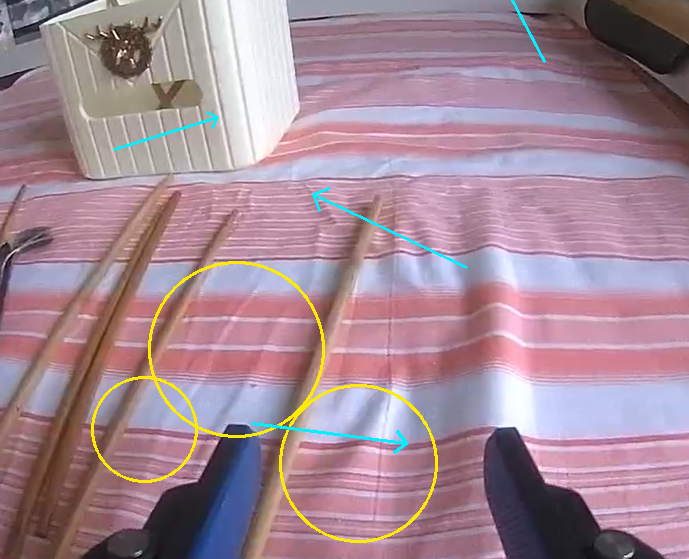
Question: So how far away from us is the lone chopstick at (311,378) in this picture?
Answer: Roughly 206 millimetres.

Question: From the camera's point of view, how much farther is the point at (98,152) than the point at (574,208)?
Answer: Roughly 79 millimetres.

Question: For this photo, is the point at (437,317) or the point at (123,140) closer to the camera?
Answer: The point at (437,317).

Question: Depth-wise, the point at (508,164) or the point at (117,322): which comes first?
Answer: The point at (117,322).

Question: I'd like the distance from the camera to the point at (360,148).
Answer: Roughly 362 millimetres.

